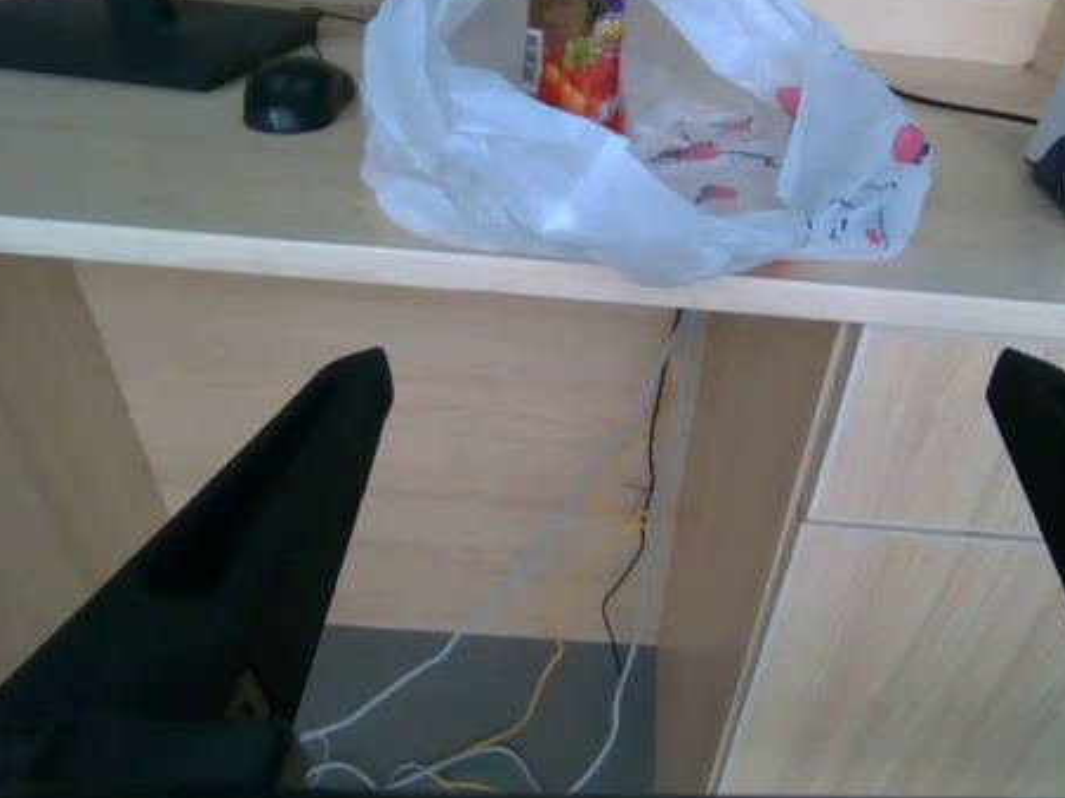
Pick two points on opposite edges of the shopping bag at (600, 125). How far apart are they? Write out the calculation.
Physical span ≈ 28.2 cm
Edges: (367, 125), (917, 125)
Apparent span = 917 − 367 = 550 px
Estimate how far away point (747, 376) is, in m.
0.604
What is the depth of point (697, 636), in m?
0.780
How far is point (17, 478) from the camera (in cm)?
85.5
